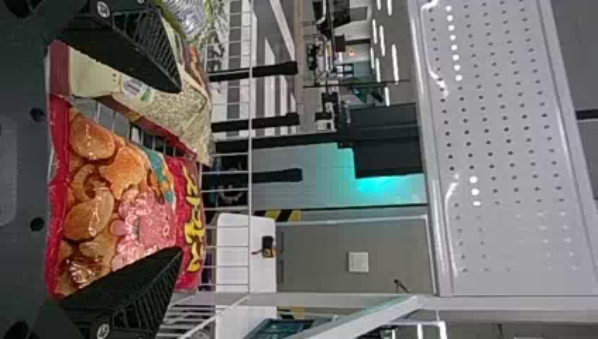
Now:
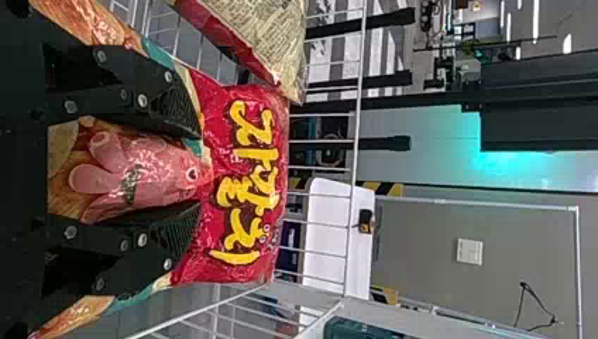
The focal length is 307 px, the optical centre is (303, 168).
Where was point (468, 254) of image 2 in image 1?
[358, 264]
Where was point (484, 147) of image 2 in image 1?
[358, 175]
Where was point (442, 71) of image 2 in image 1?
[329, 104]
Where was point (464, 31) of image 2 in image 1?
[345, 70]
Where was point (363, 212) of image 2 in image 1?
[265, 239]
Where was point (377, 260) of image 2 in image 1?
[282, 282]
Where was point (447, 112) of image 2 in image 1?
[329, 148]
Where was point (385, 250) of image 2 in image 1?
[289, 272]
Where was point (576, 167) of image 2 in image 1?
[423, 185]
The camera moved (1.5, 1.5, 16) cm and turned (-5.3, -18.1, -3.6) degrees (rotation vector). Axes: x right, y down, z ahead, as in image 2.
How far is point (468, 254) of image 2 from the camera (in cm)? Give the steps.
Match in image 1: (358, 264)
Lens distortion: small
Corrected for the turn = (358, 264) rotated by (5.3, 18.1, 3.6) degrees = (459, 249)
Disparity in x = 459 − 468 = -9 px, too small to triangulate
Depth ≈ 163.5 cm
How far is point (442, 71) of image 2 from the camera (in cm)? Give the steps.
Match in image 1: (329, 104)
Lens distortion: small
Corrected for the turn = (329, 104) rotated by (5.3, 18.1, 3.6) degrees = (441, 72)
Disparity in x = 441 − 442 = -1 px, too small to triangulate
Depth ≈ 763.3 cm
